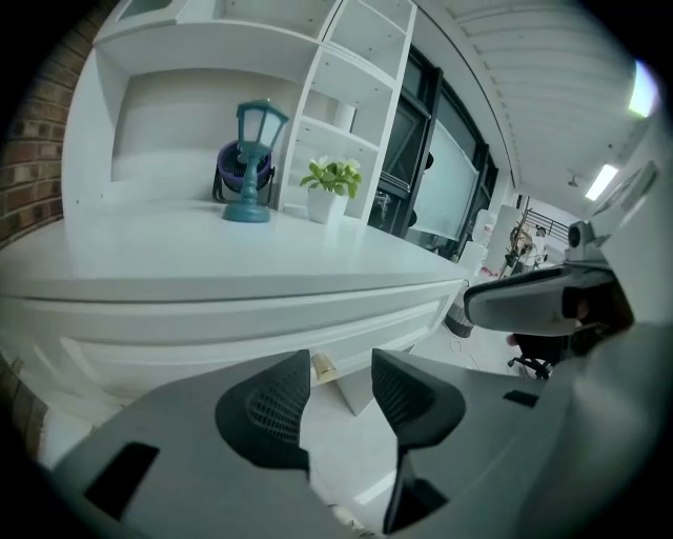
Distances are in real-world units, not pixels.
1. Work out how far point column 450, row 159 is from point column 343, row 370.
2.43 m
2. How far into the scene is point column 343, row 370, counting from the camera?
0.18 m
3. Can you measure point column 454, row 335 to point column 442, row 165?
1.86 m
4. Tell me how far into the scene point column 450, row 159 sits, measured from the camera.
1.49 m
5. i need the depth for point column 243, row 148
0.17 m
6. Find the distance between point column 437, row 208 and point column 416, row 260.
2.05 m
